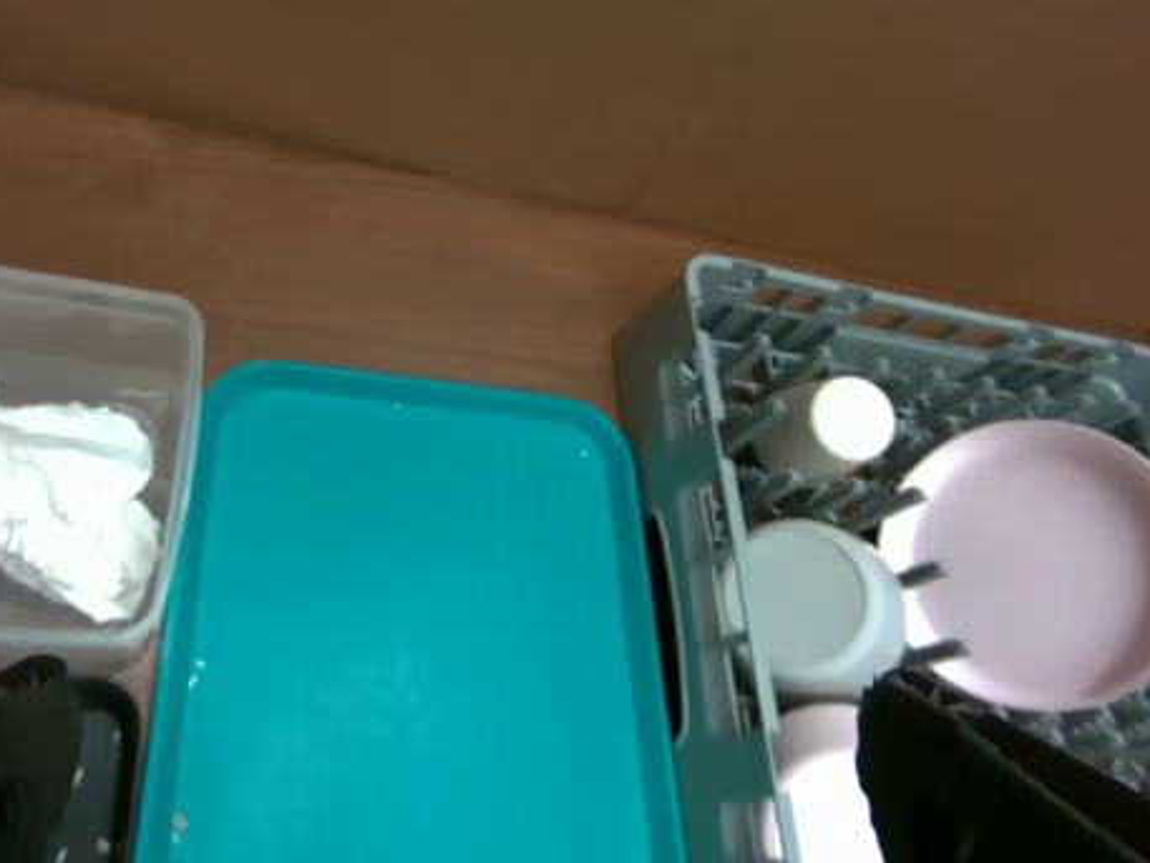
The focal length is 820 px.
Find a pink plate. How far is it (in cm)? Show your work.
Position in the image: (1055, 524)
Opposite edges: (1004, 423), (1091, 704)
Apparent span = sqrt((1091 - 1004)^2 + (704 - 423)^2) = 294 px
Real span: about 18.1 cm
Depth = focal length * real span / apparent span = 820 * 18.1 / 294 = 50.5 cm
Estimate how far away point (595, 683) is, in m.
0.521
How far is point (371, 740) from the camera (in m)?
0.464
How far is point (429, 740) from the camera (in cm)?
47.4
